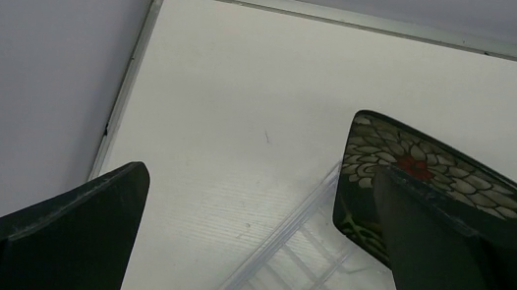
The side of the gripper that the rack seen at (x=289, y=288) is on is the right.
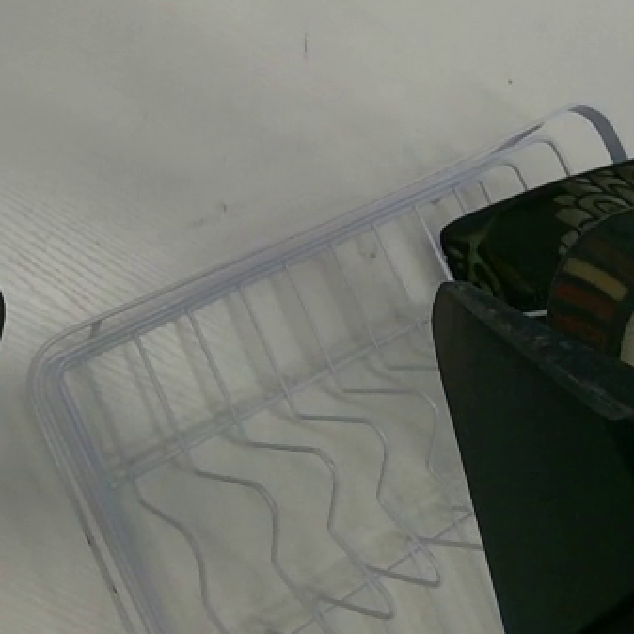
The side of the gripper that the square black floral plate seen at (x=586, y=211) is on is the right.
